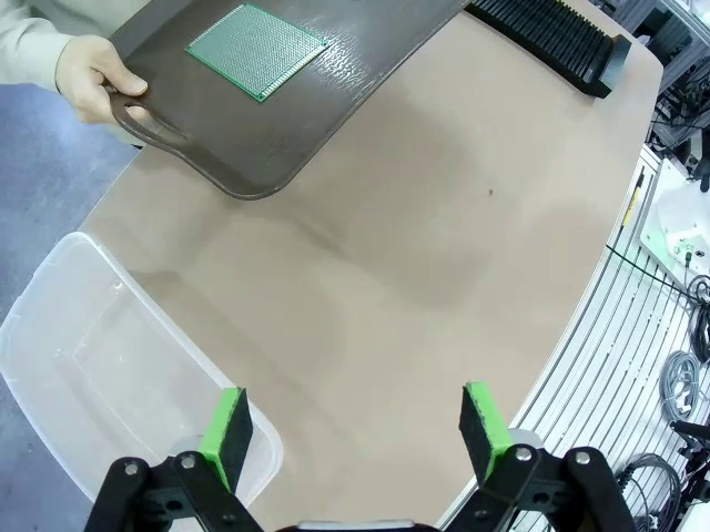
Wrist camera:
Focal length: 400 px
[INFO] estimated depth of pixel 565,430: 0.57 m
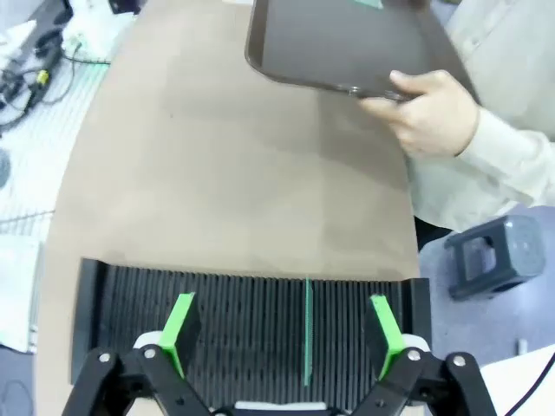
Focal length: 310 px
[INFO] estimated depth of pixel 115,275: 0.39 m
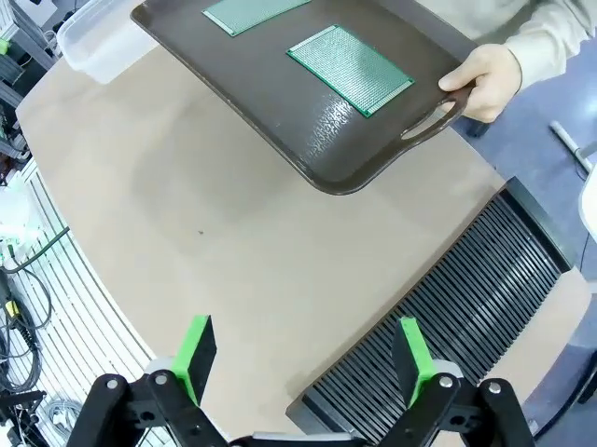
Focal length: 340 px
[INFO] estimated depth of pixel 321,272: 0.47 m
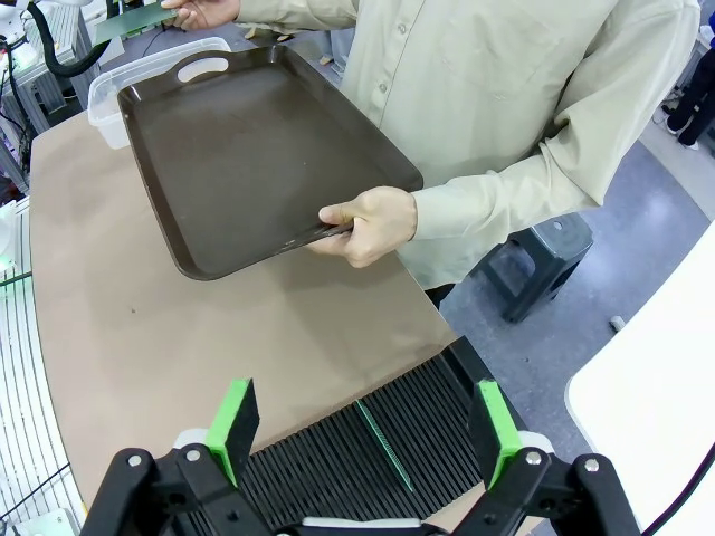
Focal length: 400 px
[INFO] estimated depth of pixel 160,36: 2.44 m
